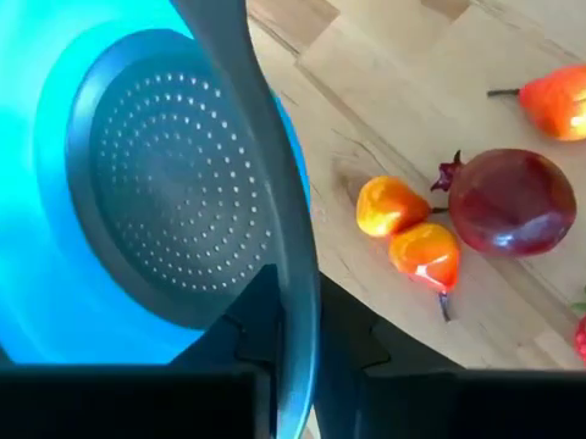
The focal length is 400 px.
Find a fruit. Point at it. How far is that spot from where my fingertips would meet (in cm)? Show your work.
Where the fingertips would meet: at (290, 291), depth ≈ 11.0 cm
Fruit: at (513, 205), depth ≈ 15.8 cm
Ahead = object depth - fingertip depth = 15.8 - 11.0 = 4.8 cm
Right of the fingertips ≈ 9.4 cm
Down from the fingertips ≈ -2.6 cm
Distance = √(ahead² + right² + down²) = √(4.8² + 9.4² + (-2.6)²) = 10.9 cm
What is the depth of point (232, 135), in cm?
13.1
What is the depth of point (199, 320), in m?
0.15
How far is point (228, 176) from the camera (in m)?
0.14
